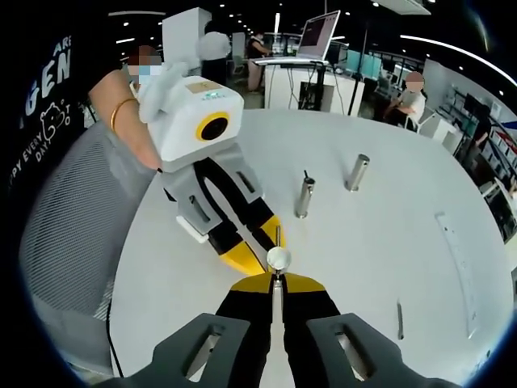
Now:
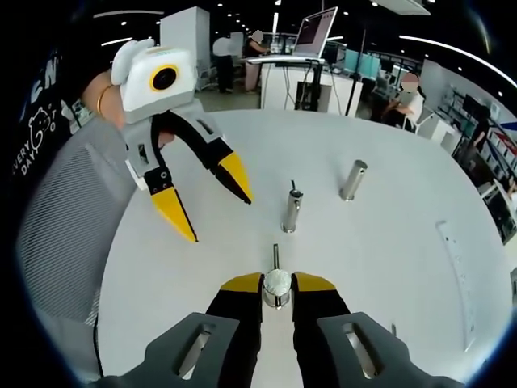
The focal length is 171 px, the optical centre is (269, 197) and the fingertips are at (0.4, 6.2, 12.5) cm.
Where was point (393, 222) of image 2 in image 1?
[394, 211]
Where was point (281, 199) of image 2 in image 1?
[292, 188]
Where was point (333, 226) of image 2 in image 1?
[340, 212]
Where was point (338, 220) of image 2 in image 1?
[344, 207]
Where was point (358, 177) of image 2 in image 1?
[362, 169]
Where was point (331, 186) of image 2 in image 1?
[337, 177]
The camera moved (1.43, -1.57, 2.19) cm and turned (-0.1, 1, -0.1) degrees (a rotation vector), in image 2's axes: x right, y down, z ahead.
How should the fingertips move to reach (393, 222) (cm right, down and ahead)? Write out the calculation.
Same point in image 1: (394, 211)
Lens distortion: too large to triangulate
Depth ≈ 21.9 cm
Right of the camera ≈ 19.9 cm
Down from the camera ≈ 4.1 cm
Offset = (right, down, depth) - fingertips = (19.9, 4.1, 21.9) - (0.4, 6.2, 12.5) = (19.5, -2.1, 9.4) cm
Is that point where the fingertips would close? no
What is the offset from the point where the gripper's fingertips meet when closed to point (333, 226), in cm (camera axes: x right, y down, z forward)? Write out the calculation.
Same point in image 1: (340, 212)
Lens distortion: small
Corrected for the turn = (340, 212) rotated by (0.1, -1, 0.1) degrees = (336, 212)
Disparity in y = 212 - 226 = -14 px
Pixels from centre = 212 - 197 = 15 px
Depth = (focal length * move down - pixels from centre * move ahead) / disparity = (171 * (-1.57) - 15 * 2.19) / (-14) = (-268.47 - 32.85) / (-14) = -301.32 / (-14) = 21.5 cm
Right of the camera ≈ 8.5 cm
Down from the camera ≈ 3.9 cm
Offset = (right, down, depth) - fingertips = (8.5, 3.9, 21.5) - (0.4, 6.2, 12.5) = (8.1, -2.3, 9.0) cm
Is that point where the fingertips would close? no
